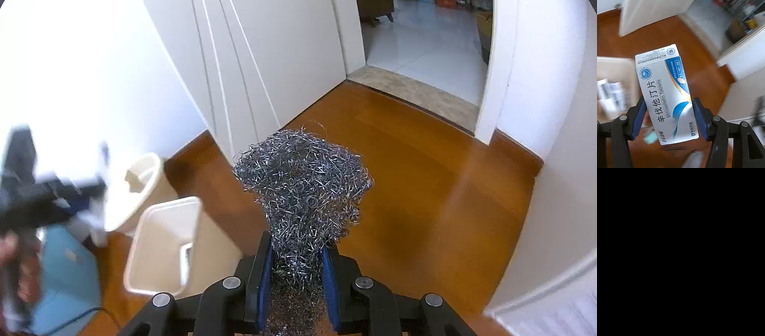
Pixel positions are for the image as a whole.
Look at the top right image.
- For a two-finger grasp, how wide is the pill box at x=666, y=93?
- 49 mm.
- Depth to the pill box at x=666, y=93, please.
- 104 mm.
